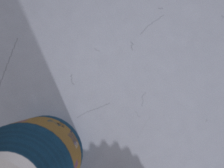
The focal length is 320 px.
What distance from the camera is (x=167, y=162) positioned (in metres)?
0.202

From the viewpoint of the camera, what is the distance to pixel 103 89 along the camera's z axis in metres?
0.202

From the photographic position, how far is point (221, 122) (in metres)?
0.203

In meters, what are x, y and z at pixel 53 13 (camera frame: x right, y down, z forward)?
(-0.037, -0.045, 0.204)

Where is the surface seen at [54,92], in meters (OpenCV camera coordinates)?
(-0.036, 0.005, 0.201)

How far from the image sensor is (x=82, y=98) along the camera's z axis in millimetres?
202

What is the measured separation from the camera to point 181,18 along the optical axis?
0.206 m

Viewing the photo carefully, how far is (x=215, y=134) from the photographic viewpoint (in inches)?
7.99

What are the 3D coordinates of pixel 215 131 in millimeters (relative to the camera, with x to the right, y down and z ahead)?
(64, 30, 203)

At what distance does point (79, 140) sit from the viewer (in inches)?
7.64

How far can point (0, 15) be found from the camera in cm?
20.3

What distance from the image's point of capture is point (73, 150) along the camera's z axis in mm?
156
